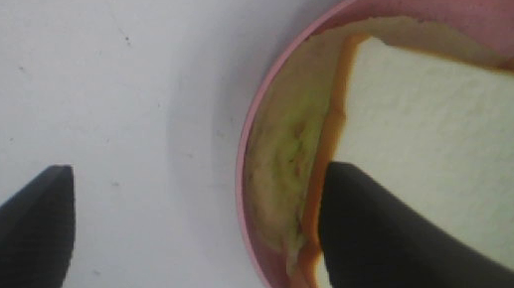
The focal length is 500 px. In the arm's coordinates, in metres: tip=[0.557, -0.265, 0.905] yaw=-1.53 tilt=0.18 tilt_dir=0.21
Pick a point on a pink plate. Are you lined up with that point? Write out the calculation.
Pink plate: at (472, 0)
Going straight down, the gripper lands at: (200, 77)
Error right in the picture ≈ 0.130 m
Error up in the picture ≈ 0.044 m
Picture right, in the arm's axes = (cos(yaw), sin(yaw)) = (cos(-1.53), sin(-1.53)) = (0.041, -0.999)
Picture up, in the arm's axes = (-sin(yaw), cos(yaw)) = (0.999, 0.041)
Move = error right * picture right + error up * picture up = 0.130 * (0.041, -0.999) + 0.044 * (0.999, 0.041) = (0.049, -0.128) m
New position = tip + move = (0.557, -0.265) + (0.049, -0.128) = (0.606, -0.393) m
Length of the move = sqrt(0.049^2 + (-0.128)^2) = 0.137 m
Lined up (within 0.02 m)? 0.137 >= 0.02, so no
